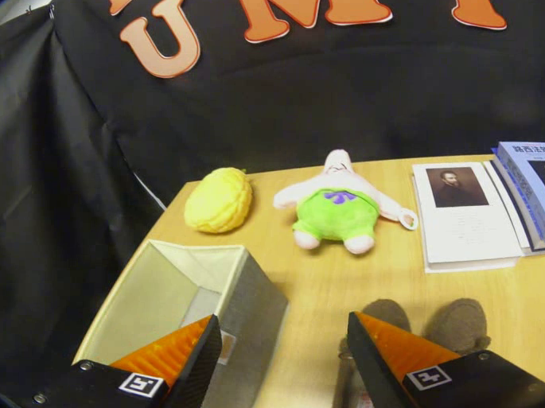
1. The yellow plush toy width (cm)?
14
2. Camera-to-yellow plush toy range (cm)?
53
3. How far from the camera would you say the grey fabric storage box is (cm)?
42
